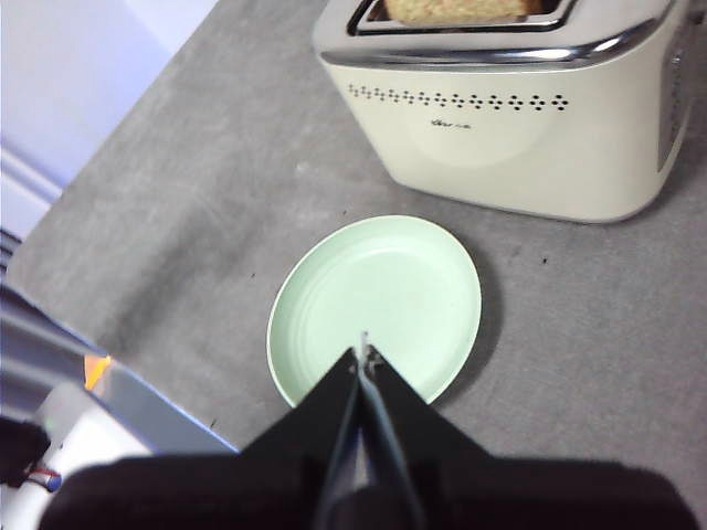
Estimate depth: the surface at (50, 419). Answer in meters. 0.563 m
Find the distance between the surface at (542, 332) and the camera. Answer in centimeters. 38.1 cm
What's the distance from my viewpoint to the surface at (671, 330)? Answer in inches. 13.6 in
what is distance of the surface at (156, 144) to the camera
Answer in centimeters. 78.3 cm
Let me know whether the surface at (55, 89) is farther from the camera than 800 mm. yes
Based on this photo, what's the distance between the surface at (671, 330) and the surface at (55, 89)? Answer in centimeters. 154.2 cm
